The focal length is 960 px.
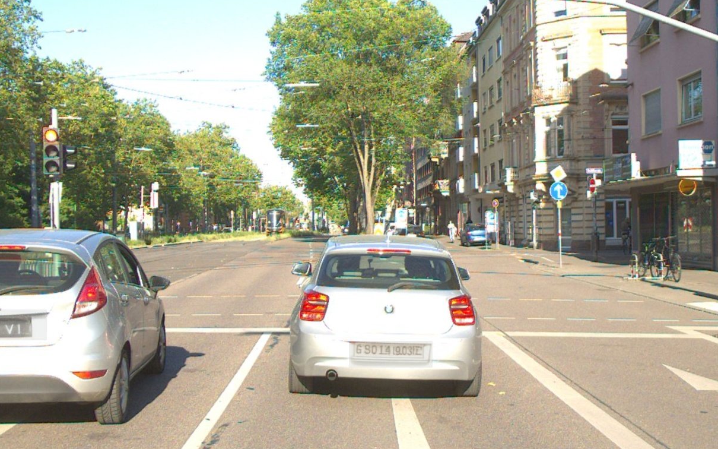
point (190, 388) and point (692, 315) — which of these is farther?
point (692, 315)

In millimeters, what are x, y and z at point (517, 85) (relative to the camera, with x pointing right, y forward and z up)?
(10236, 61574, 8542)

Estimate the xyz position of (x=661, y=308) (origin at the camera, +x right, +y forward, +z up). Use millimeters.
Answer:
(5742, 18060, -1515)

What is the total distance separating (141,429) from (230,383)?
83.0 inches

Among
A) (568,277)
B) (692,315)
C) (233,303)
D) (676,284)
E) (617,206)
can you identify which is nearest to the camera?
(692,315)

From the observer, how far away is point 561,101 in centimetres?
5198

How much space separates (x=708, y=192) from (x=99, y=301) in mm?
26202

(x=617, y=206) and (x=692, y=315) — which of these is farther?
(x=617, y=206)

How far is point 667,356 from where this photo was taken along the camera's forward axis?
38.2 ft

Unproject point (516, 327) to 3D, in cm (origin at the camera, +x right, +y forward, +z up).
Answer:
(240, 1452, -149)

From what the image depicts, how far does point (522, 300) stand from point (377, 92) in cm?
4974

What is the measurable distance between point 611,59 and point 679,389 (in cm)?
4556

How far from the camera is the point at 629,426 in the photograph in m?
7.56

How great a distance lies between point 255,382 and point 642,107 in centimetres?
3019

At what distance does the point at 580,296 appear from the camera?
69.5 ft

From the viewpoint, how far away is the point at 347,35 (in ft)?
213

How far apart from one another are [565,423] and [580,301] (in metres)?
12.2

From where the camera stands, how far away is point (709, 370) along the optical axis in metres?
10.6

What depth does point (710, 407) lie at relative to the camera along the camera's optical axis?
8373 millimetres

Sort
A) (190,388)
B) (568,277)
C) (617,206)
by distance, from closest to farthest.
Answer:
(190,388) < (568,277) < (617,206)

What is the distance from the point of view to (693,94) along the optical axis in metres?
31.7

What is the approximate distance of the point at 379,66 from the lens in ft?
220

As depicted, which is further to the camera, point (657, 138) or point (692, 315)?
point (657, 138)
